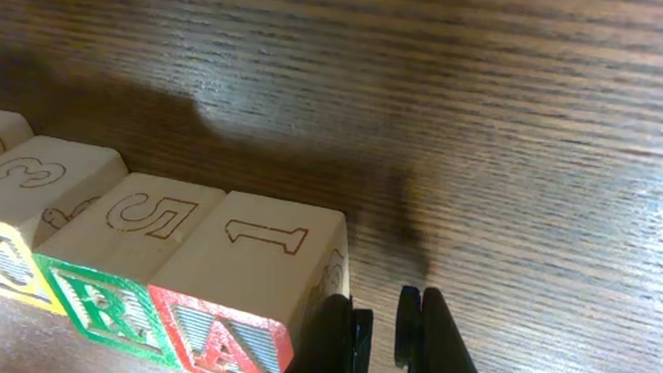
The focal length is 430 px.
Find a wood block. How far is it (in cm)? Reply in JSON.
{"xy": [248, 278], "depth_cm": 8.4}
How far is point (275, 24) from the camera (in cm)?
7.8
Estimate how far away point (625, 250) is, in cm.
8.1
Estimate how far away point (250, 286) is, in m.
0.08
